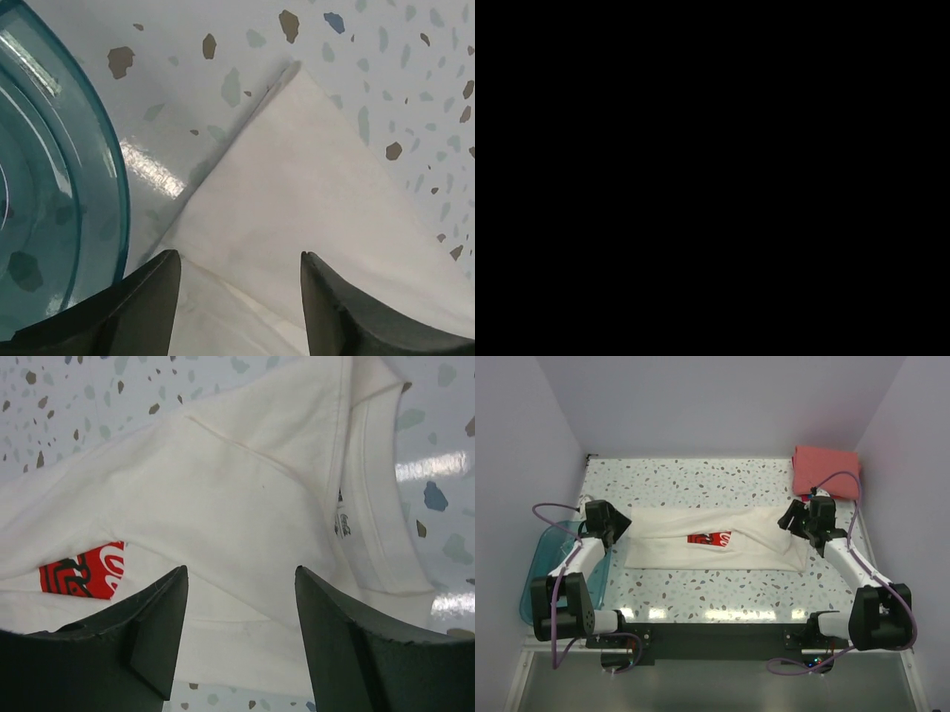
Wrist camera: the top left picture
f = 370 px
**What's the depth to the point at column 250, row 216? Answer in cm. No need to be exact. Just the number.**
23

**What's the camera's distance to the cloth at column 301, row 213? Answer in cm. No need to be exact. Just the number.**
25

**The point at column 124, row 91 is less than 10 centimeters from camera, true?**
no

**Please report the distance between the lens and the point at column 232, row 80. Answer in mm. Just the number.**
221

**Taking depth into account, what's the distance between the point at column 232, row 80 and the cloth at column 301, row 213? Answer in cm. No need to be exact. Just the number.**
10

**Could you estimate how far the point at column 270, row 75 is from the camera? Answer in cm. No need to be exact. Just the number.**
23

